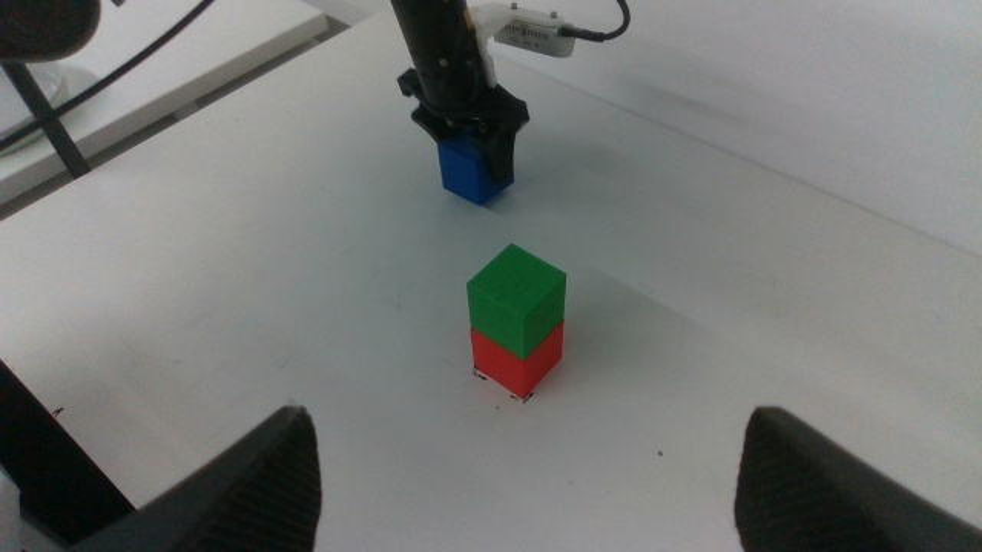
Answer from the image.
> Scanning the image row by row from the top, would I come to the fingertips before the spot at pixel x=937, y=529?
Yes.
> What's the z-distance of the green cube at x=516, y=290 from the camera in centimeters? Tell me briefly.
Looks like 46.3 cm.
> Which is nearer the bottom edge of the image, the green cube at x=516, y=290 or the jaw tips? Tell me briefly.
The jaw tips are closer to the bottom edge than the green cube at x=516, y=290.
